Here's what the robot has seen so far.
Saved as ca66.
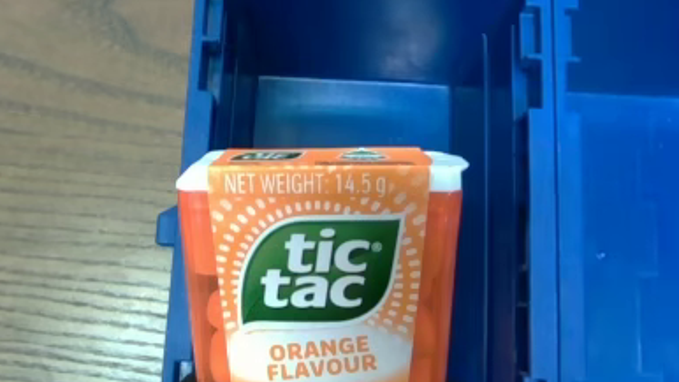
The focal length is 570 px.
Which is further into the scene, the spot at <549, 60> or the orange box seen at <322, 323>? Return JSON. {"estimate": "spot at <549, 60>"}
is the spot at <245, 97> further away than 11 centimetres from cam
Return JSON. {"estimate": true}
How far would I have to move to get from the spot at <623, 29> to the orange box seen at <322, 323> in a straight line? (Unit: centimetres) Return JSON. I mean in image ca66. {"estimate_cm": 17.0}
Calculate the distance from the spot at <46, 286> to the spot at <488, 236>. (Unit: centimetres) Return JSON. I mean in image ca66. {"estimate_cm": 16.9}
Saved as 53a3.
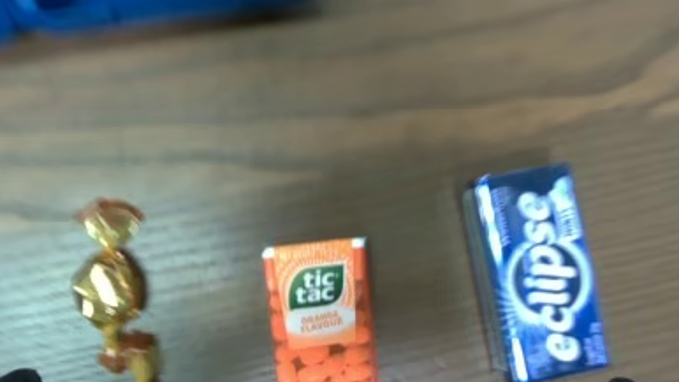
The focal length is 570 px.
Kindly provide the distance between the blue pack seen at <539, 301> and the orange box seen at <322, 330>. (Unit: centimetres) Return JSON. {"estimate_cm": 8.1}
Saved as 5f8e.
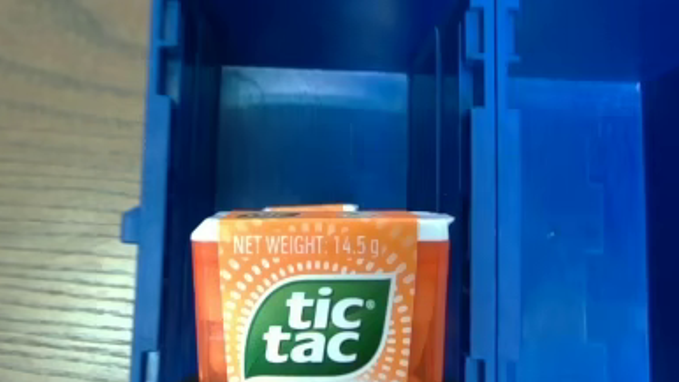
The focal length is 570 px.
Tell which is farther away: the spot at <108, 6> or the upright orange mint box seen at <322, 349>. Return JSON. {"estimate": "spot at <108, 6>"}
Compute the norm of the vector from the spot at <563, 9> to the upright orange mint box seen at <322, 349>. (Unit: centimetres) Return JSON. {"estimate_cm": 16.1}
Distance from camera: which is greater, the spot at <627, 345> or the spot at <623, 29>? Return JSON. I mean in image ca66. {"estimate": "spot at <627, 345>"}
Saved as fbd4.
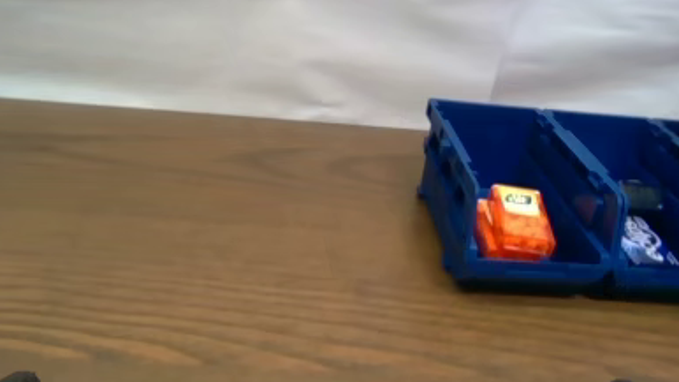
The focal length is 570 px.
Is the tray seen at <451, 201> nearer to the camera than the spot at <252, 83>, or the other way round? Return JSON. {"estimate": "tray seen at <451, 201>"}
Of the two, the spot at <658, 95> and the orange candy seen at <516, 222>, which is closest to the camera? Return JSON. {"estimate": "orange candy seen at <516, 222>"}
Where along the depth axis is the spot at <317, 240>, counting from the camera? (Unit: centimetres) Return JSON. {"estimate_cm": 43.3}
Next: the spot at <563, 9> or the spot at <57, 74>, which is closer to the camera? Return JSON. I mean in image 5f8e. {"estimate": "spot at <563, 9>"}
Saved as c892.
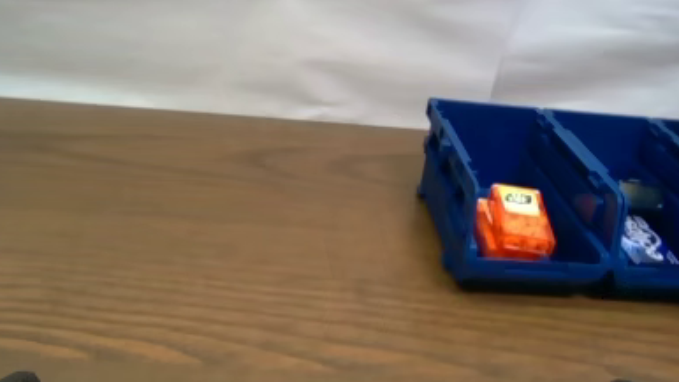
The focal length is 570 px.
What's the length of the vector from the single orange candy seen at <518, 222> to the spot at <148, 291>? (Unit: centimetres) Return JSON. {"estimate_cm": 25.3}
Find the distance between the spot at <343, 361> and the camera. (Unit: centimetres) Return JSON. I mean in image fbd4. {"estimate_cm": 33.0}
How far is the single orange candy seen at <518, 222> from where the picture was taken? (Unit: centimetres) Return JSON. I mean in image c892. {"estimate_cm": 39.9}
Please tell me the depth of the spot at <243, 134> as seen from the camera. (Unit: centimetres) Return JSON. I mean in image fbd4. {"estimate_cm": 57.8}
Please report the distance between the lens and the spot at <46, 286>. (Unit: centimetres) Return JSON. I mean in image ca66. {"estimate_cm": 22.0}
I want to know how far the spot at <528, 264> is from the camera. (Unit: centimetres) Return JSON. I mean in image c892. {"estimate_cm": 37.7}
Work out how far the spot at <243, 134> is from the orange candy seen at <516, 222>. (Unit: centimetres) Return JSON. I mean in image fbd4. {"estimate_cm": 29.3}
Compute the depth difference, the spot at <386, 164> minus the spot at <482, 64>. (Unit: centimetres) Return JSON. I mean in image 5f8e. {"estimate_cm": 7.5}
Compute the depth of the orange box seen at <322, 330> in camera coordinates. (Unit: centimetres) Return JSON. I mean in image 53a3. {"estimate_cm": 20.8}
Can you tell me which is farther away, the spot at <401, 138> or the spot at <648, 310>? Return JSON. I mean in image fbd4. {"estimate": "spot at <401, 138>"}
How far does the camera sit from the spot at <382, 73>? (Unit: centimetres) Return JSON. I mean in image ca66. {"estimate_cm": 23.0}
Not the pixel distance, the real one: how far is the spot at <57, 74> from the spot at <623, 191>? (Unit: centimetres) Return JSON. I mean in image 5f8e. {"estimate_cm": 24.7}
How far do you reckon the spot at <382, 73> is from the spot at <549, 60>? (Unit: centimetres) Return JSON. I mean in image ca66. {"estimate_cm": 8.4}
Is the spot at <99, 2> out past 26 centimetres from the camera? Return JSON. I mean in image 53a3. {"estimate": false}
